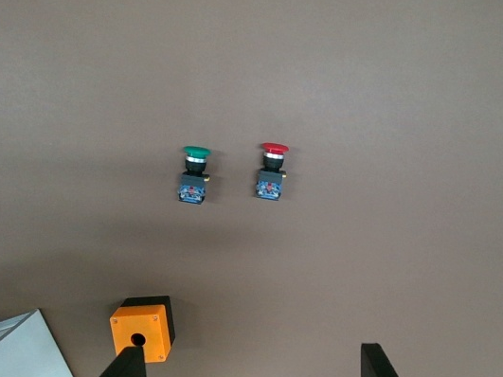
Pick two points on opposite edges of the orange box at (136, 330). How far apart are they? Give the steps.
Physical size ≈ 8.6 cm
Opposite edges: (112, 333), (172, 327)
Size in the image = √((172 − 112)² + (333 − 327)²) = 60 px
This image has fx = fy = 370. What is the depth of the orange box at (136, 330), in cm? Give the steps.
Depth = focal length × physical size / size in the image = 370 × 8.6 / 60 = 53.0 cm
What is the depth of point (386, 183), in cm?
55.4
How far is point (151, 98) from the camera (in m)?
0.516
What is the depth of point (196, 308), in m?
0.594
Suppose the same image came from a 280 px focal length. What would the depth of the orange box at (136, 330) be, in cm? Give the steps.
Depth = focal length × physical size / size in the image = 280 × 8.6 / 60 = 40.1 cm
